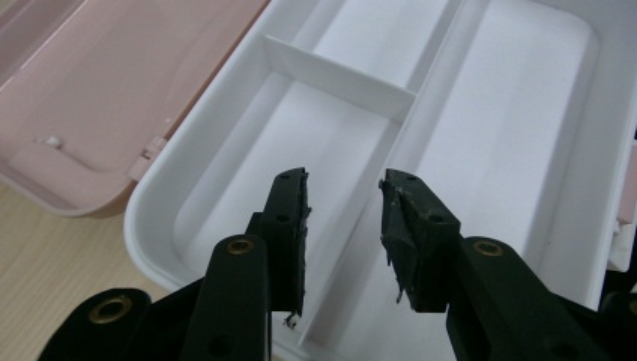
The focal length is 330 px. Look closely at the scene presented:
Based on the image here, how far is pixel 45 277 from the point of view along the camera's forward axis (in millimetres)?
238

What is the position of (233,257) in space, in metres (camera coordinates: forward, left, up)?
(0.069, 0.018, -0.016)

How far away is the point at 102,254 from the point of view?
0.244 meters

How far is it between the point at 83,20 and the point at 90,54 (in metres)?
0.045

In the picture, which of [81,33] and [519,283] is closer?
[519,283]

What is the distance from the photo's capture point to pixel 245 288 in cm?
6.1

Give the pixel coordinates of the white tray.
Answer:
[483,143]

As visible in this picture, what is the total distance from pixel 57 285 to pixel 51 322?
2.5 centimetres

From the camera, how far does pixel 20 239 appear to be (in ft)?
0.814

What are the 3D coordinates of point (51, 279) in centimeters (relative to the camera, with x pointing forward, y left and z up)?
(23.8, 19.6, -7.2)

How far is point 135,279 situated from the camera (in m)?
0.237

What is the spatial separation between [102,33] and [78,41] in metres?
0.022

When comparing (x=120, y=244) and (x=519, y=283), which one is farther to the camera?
(x=120, y=244)

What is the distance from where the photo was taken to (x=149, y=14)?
1.026 ft

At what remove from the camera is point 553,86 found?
0.266 meters

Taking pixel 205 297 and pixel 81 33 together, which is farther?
pixel 81 33

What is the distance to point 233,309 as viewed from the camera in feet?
0.182

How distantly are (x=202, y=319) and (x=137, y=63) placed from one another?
30.7 cm
